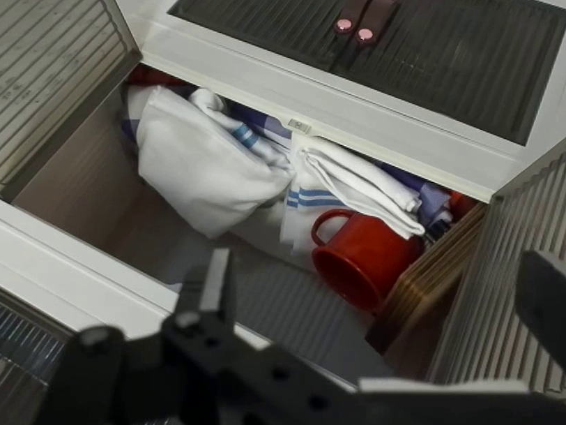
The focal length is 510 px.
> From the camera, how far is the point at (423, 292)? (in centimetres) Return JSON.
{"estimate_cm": 40.9}
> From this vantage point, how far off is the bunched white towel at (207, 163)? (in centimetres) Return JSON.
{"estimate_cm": 54.2}
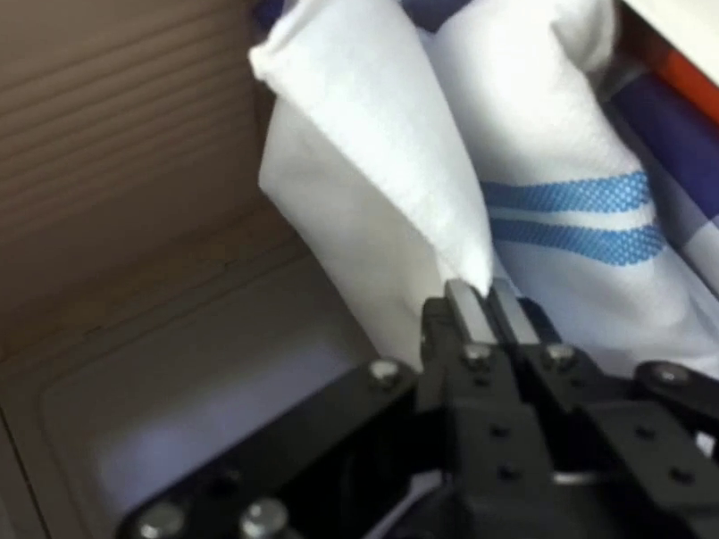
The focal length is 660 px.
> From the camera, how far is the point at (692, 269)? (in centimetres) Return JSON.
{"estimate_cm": 18.0}
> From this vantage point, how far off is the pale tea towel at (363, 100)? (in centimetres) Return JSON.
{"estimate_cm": 15.1}
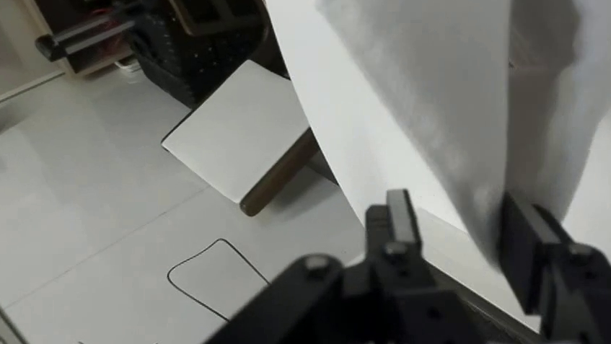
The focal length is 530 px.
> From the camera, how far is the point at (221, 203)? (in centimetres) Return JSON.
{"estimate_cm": 112.2}
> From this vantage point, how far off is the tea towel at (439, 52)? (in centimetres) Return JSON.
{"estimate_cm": 14.8}
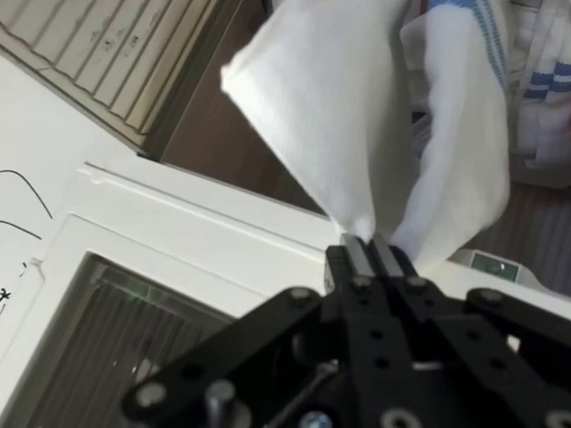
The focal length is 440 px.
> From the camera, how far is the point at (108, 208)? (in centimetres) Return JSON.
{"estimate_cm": 24.7}
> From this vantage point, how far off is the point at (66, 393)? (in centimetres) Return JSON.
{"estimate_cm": 23.7}
